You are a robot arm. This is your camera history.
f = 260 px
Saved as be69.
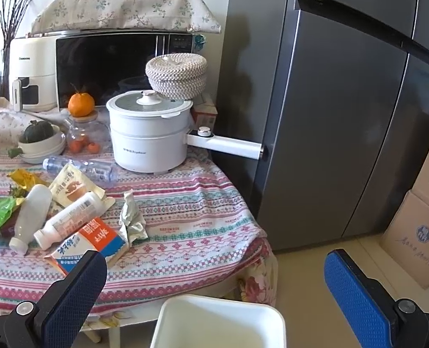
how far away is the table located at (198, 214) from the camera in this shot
That's 56.5 cm.
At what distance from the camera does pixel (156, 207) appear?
It's about 57.6 cm away.
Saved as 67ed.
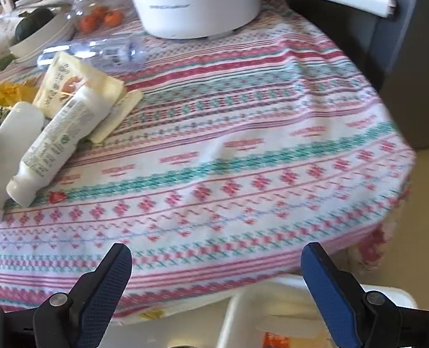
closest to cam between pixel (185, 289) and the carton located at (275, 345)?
Pixel (185, 289) is closest.
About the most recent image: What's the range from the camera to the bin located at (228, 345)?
It's 22.0 cm away.
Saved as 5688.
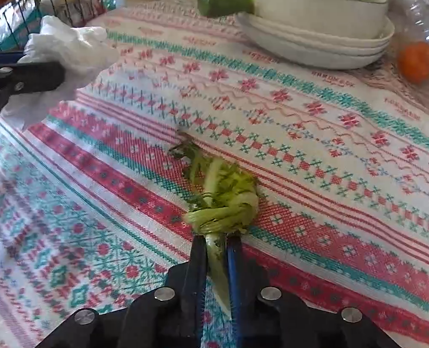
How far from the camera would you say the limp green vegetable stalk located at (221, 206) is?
Somewhere near 12.4 cm.
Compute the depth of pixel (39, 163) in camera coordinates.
The depth is 16.2 cm.
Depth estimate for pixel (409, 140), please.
About 16.0 cm.
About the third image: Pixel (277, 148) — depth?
Maybe 16.0 cm.
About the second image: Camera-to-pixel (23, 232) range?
About 24.6 cm from the camera.
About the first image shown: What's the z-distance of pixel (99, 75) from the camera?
About 71.7 cm from the camera.
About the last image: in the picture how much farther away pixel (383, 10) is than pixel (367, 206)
My estimate is 2.6 cm.
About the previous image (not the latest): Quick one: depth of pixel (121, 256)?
Around 10.6 cm.
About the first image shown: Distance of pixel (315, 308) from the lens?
About 69.4 cm from the camera.
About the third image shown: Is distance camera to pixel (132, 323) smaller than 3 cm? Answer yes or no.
no
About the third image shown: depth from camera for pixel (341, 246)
12.3 cm from the camera.
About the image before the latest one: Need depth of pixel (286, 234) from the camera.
21.6 cm from the camera.
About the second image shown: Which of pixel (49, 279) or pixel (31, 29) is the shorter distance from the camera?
The nearer one is pixel (49, 279).
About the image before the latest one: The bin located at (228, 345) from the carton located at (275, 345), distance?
Around 24.2 cm.
